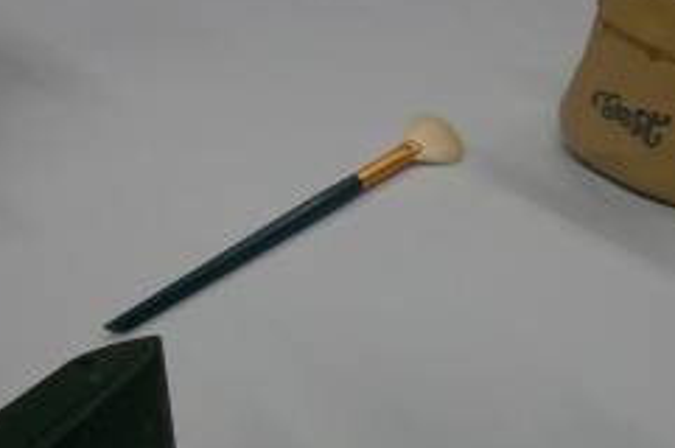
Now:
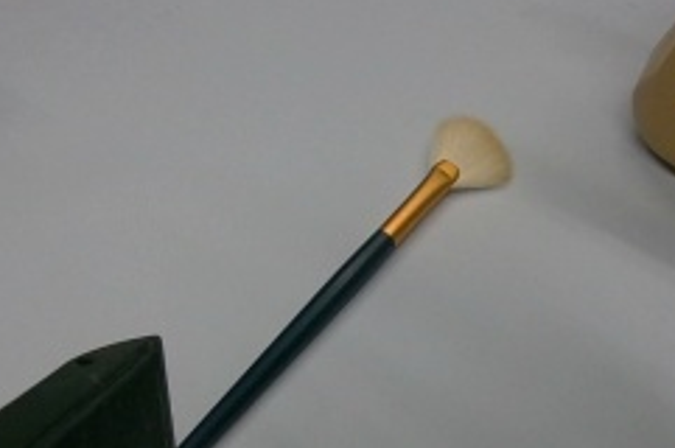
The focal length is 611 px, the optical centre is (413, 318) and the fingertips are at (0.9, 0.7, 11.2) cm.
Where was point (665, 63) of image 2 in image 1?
[574, 78]
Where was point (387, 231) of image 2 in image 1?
[359, 176]
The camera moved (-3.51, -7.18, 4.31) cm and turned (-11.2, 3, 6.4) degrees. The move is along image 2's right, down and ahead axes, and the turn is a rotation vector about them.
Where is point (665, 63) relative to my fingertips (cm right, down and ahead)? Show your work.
In image 1: (574, 78)
Lens distortion: small
Without the rotation = (574, 78) rotated by (11.2, -3, -6.4) degrees = (518, -86)
Shift in y = -86 - 63 = -149 px
Pixels from centre = -86 - 318 = -404 px
Depth = (focal length * move down - pixels from centre * move ahead) / shift = (611 * (-7.18) - (-404) * 4.31) / (-149) = (-4386.98 - (-1741.24)) / (-149) = -2645.74 / (-149) = 17.8 cm
Right of the camera = (x - centre x) * depth / focal length = (665 - 413) * 17.8 / 611 = 7.3 cm
Down from the camera = (y - centre y) * depth / focal length = (63 - 318) * 17.8 / 611 = -7.4 cm
Offset = (right, down, depth) - fingertips = (7.3, -7.4, 17.8) - (0.9, 0.7, 11.2) = (6.4, -8.1, 6.6) cm
If I closed now, would that point be between the fingertips? no
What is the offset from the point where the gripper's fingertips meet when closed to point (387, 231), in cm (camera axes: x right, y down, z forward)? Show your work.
In image 1: (359, 176)
Lens distortion: small
Without the rotation = (359, 176) rotated by (11.2, -3, -6.4) degrees = (298, 51)
Shift in y = 51 - 231 = -180 px
Pixels from centre = 51 - 318 = -267 px
Depth = (focal length * move down - pixels from centre * move ahead) / shift = (611 * (-7.18) - (-267) * 4.31) / (-180) = (-4386.98 - (-1150.77)) / (-180) = -3236.21 / (-180) = 18.0 cm
Right of the camera = (x - centre x) * depth / focal length = (387 - 413) * 18.0 / 611 = -0.8 cm
Down from the camera = (y - centre y) * depth / focal length = (231 - 318) * 18.0 / 611 = -2.6 cm
Offset = (right, down, depth) - fingertips = (-0.8, -2.6, 18.0) - (0.9, 0.7, 11.2) = (-1.7, -3.3, 6.8) cm
If I closed now, would that point be between the fingertips? no
